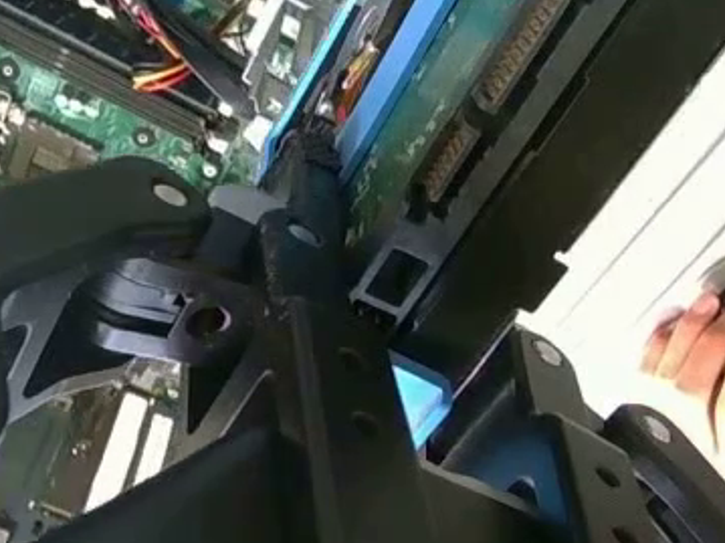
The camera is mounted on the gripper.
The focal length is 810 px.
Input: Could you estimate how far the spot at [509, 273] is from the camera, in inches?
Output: 4.6 in from the camera.
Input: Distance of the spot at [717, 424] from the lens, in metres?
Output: It's roughly 0.452 m from the lens.
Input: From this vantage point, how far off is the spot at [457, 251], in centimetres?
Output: Maybe 11.5 cm.
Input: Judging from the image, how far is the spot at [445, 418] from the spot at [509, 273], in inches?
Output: About 1.0 in.
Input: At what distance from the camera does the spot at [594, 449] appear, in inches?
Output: Roughly 3.9 in from the viewpoint.
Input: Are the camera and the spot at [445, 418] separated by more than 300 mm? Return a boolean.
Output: False
